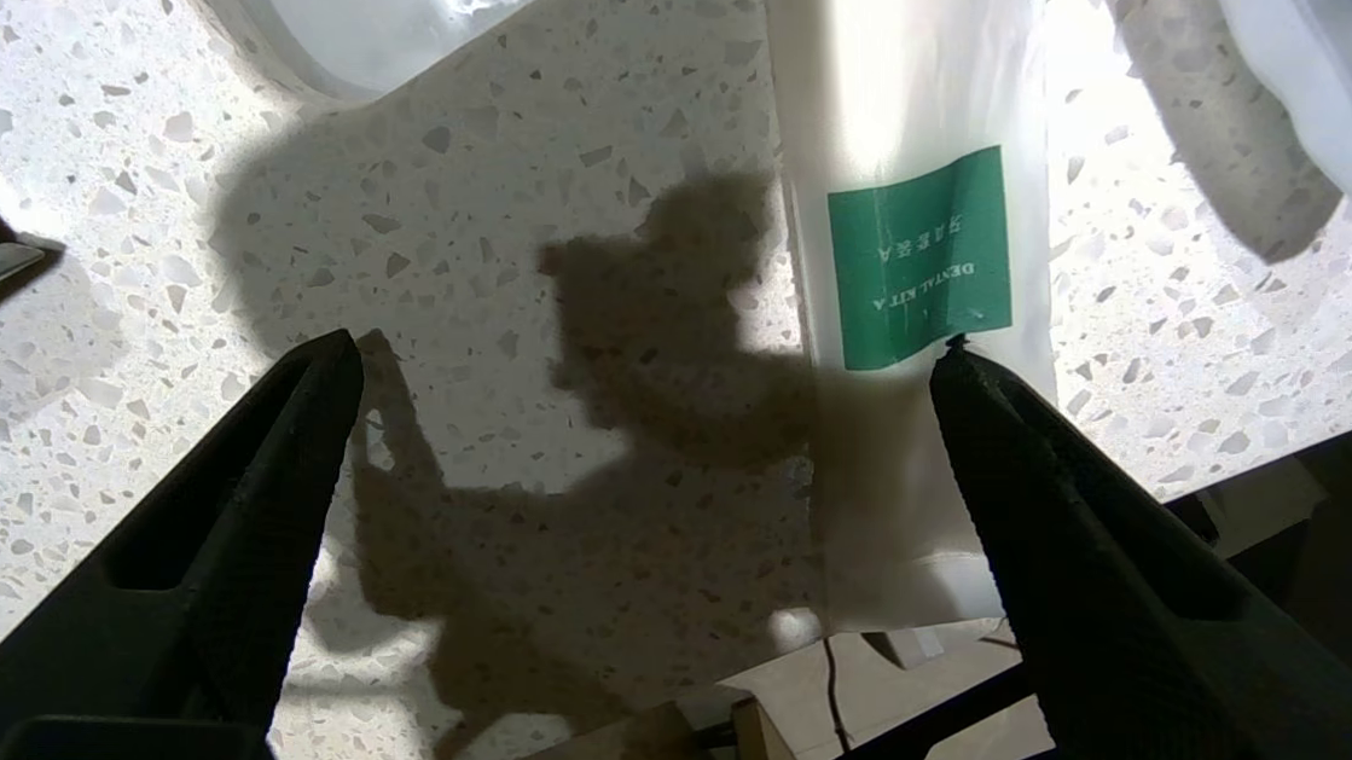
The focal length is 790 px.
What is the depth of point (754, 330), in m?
0.133
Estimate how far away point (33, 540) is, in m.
0.158
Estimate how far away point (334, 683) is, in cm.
17.0
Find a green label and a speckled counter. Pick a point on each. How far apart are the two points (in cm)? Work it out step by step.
Green label: pixel (920, 256), depth ≈ 12.0 cm
Speckled counter: pixel (488, 143), depth ≈ 12.3 cm
Gap in the image plane ≈ 6.9 cm
Depth gap = 12.3 − 12.0 = 0.3 cm
Straight-line distance = √(gap in the image plane² + depth gap²) = √(6.9² + 0.3²) = 6.9 cm
